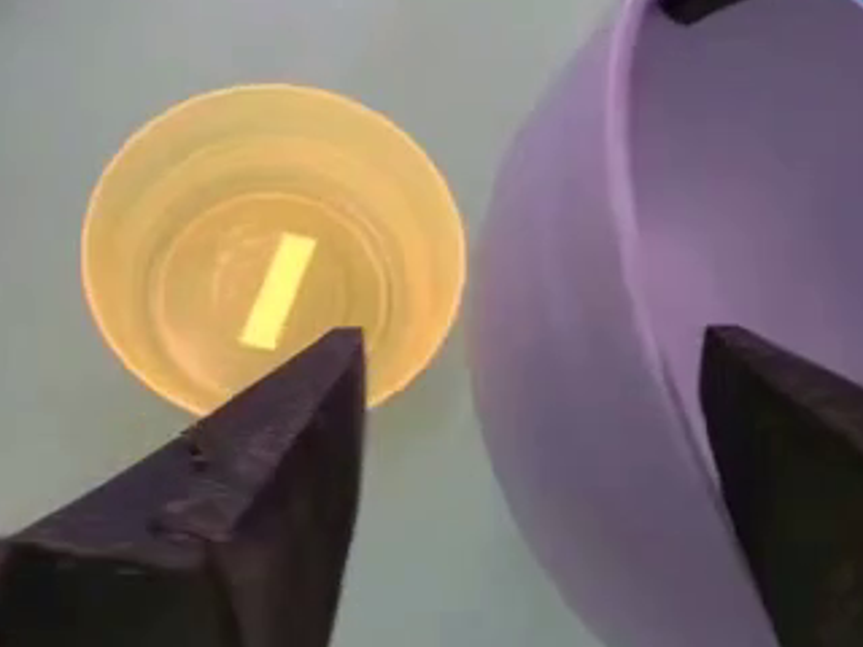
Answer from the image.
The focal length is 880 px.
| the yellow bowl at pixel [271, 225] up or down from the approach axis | down |
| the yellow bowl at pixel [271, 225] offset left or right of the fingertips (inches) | left 3.1 |
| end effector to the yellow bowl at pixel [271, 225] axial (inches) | 8.1 |
